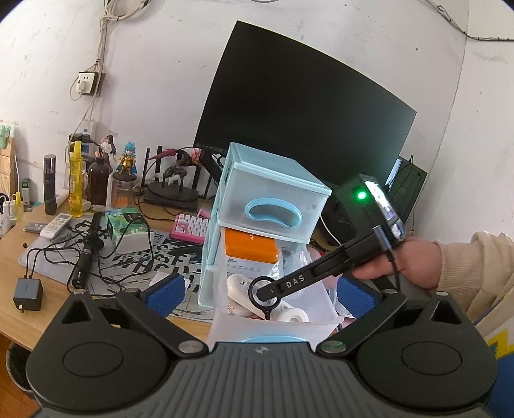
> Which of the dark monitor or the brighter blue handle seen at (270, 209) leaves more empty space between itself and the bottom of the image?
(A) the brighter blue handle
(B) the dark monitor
B
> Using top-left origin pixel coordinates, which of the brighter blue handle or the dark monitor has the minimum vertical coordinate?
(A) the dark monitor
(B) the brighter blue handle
A
